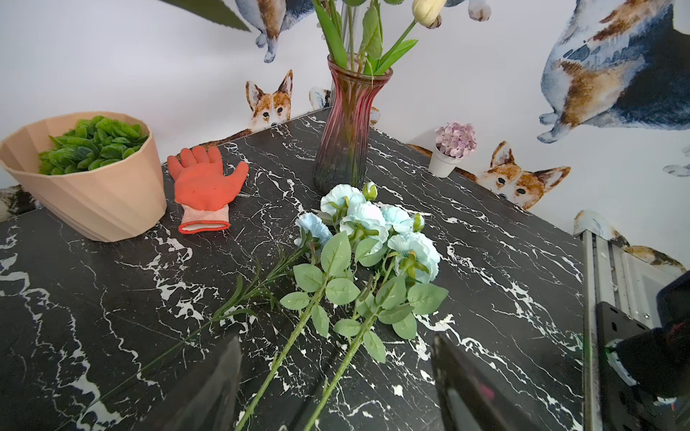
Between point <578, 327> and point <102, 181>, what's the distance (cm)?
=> About 66.2 cm.
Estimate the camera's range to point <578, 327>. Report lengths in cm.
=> Looks like 36.7 cm.
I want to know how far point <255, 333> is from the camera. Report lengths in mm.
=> Looks like 286 mm.
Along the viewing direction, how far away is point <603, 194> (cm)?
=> 49.5 cm.
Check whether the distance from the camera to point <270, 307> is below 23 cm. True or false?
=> False
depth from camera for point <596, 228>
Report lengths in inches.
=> The depth is 20.8 in.
